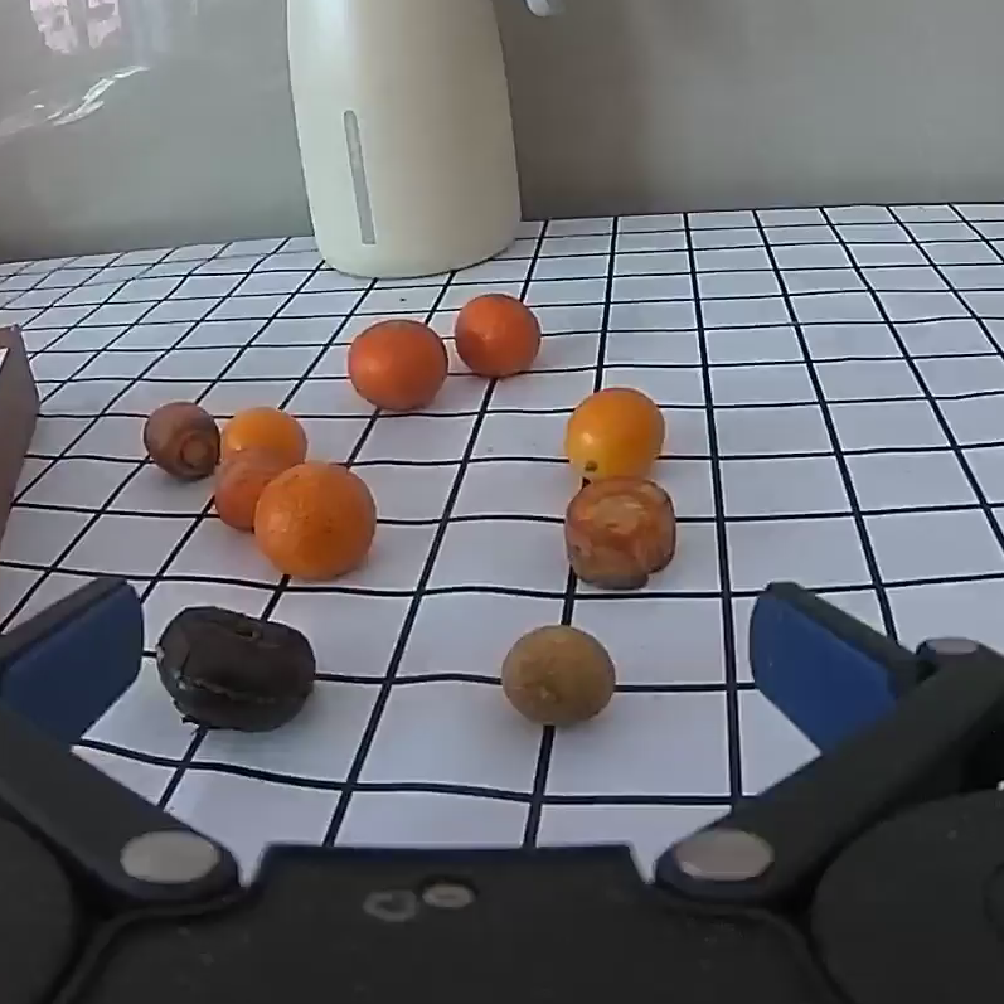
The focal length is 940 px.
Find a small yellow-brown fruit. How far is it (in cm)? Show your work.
Pixel: (182, 435)
Endpoints: (182, 402), (182, 479)
Apparent size = 479 - 402 = 77 px
Real size: about 3.1 cm
Depth = focal length * real size / apparent size = 940 * 3.1 / 77 = 37.8 cm
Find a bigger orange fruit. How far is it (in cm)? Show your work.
Pixel: (315, 514)
Endpoints: (253, 521), (374, 521)
Apparent size = 374 - 253 = 121 px
Real size: about 3.9 cm
Depth = focal length * real size / apparent size = 940 * 3.9 / 121 = 30.3 cm
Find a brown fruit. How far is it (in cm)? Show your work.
Pixel: (615, 520)
Endpoints: (620, 478), (620, 588)
Apparent size = 588 - 478 = 110 px
Real size: about 3.4 cm
Depth = focal length * real size / apparent size = 940 * 3.4 / 110 = 29.1 cm
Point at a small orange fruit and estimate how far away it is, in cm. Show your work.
Pixel: (398, 360)
Endpoints: (348, 365), (447, 365)
Apparent size = 447 - 348 = 99 px
Real size: about 4.2 cm
Depth = focal length * real size / apparent size = 940 * 4.2 / 99 = 39.9 cm
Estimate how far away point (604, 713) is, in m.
0.229
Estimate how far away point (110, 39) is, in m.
0.678
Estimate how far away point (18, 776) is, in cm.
6.3
